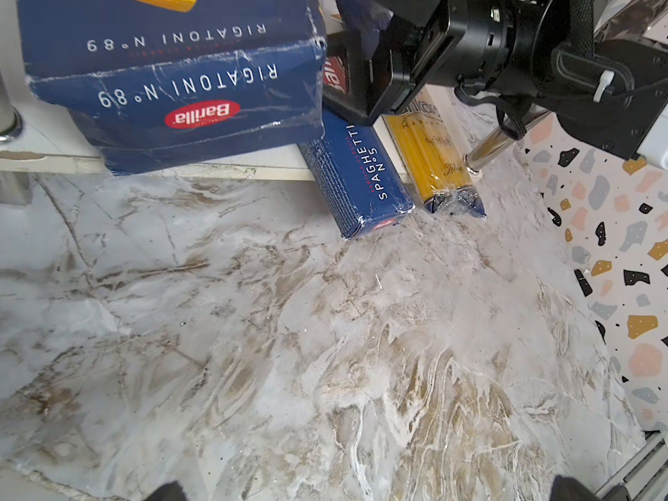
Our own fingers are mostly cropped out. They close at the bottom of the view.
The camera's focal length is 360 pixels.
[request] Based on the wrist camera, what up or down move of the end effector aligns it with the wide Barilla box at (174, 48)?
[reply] up: 11 centimetres
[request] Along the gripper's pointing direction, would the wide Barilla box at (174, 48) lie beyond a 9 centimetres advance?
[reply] yes
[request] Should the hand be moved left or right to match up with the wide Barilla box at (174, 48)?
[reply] left
